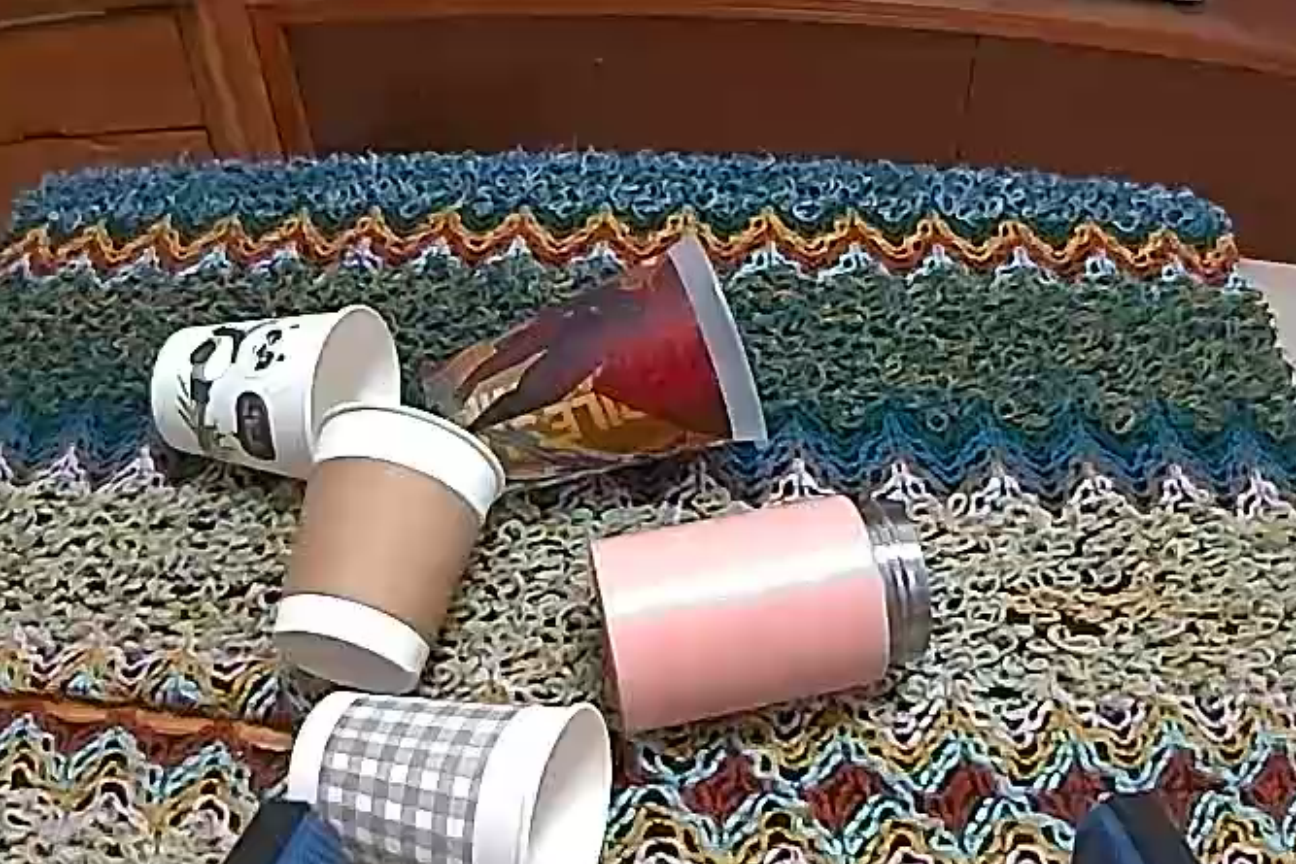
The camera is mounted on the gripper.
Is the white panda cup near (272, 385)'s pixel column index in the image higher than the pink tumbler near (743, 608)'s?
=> no
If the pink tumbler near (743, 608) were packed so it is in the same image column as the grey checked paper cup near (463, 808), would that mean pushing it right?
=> no
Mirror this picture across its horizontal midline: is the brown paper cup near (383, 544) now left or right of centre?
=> left
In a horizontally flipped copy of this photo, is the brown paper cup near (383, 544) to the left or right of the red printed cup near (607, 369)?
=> right
